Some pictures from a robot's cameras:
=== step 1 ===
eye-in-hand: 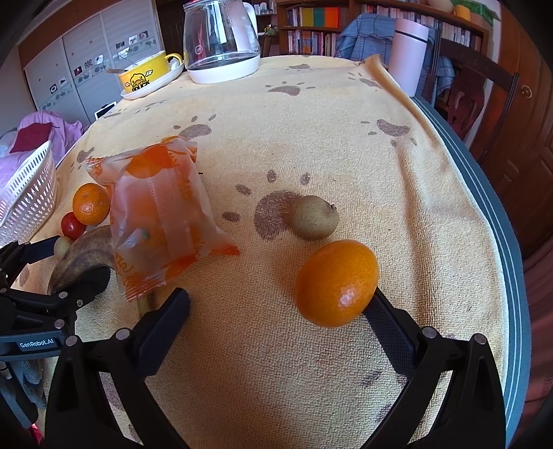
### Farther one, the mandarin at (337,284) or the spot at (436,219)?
spot at (436,219)

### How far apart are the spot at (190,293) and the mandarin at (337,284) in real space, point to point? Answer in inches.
3.3

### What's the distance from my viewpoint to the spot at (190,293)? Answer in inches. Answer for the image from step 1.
4.5

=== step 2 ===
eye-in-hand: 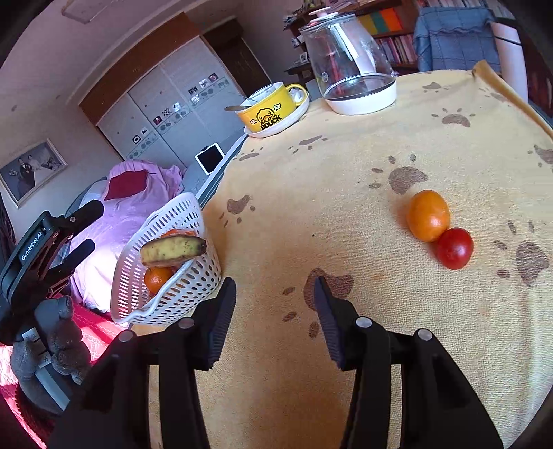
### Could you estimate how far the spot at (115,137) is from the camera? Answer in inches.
107.3

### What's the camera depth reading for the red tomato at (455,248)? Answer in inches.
4.1

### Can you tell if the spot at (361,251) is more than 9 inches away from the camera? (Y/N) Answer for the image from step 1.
N.

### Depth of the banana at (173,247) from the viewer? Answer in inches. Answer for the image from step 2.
5.9

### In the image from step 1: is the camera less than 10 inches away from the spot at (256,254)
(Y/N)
Y.

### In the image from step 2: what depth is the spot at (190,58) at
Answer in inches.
94.6

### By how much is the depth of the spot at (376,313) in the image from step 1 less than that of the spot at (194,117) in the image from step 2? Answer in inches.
115.5

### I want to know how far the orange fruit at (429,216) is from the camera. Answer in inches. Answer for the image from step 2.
4.8

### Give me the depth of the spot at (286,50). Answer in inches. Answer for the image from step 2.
103.4

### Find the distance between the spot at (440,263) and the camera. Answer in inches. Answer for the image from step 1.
4.1

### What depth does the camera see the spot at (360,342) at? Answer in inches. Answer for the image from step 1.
3.7

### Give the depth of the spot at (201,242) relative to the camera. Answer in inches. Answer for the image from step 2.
6.1

